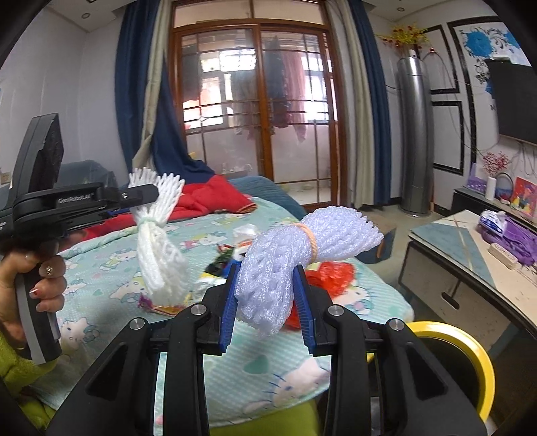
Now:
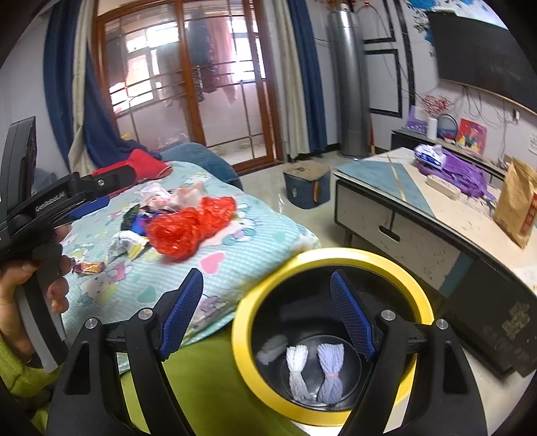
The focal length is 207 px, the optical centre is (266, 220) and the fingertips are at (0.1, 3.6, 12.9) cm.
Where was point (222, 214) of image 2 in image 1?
[341, 281]
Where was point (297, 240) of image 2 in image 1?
[405, 315]
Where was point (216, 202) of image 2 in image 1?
[336, 268]
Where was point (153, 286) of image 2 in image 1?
[265, 357]
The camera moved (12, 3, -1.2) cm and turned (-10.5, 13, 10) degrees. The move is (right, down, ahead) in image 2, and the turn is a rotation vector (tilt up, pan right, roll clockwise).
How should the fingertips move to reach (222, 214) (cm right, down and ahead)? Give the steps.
Same point in image 1: (341, 281)
Lens distortion: too large to triangulate
Depth ≈ 31.1 cm
Right of the camera ≈ -6.8 cm
Down from the camera ≈ -0.9 cm
Offset = (right, down, depth) − fingertips = (-6.8, -0.9, 31.1) − (0.1, 3.6, 12.9) = (-6.9, -4.5, 18.2) cm
Would the fingertips close on that exact spot? no
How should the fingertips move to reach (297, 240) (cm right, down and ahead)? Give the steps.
Same point in image 1: (405, 315)
Lens distortion: too large to triangulate
Depth ≈ 30.7 cm
Right of the camera = (x − centre x) × depth / focal length = (297 − 266) × 30.7 / 207 = 4.6 cm
Down from the camera = (y − centre y) × depth / focal length = (240 − 220) × 30.7 / 207 = 3.0 cm
Offset = (right, down, depth) − fingertips = (4.6, 3.0, 30.7) − (0.1, 3.6, 12.9) = (4.5, -0.6, 17.8) cm
Would the fingertips close on that exact spot? no
